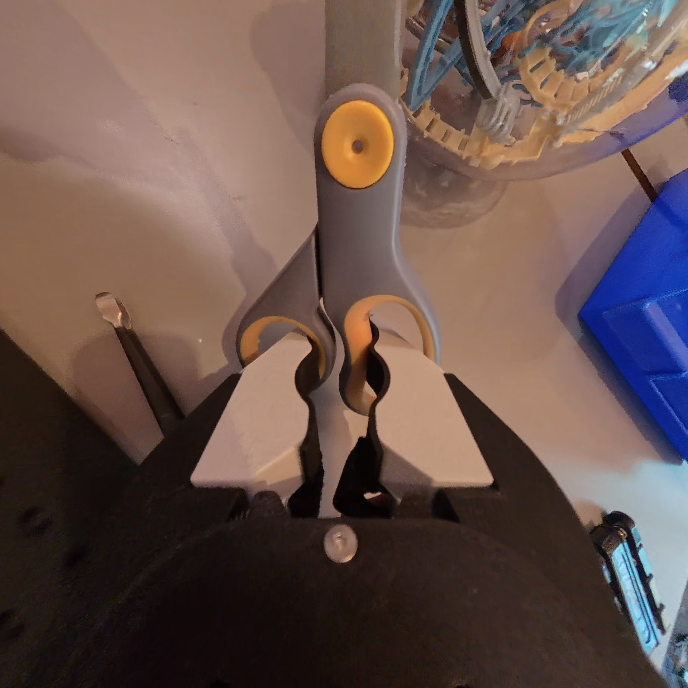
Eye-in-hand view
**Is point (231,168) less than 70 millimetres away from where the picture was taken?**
no

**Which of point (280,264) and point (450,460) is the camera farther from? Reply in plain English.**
Checking point (280,264) against point (450,460), the farther from the camera turns out to be point (280,264).

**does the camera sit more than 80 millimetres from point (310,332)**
yes

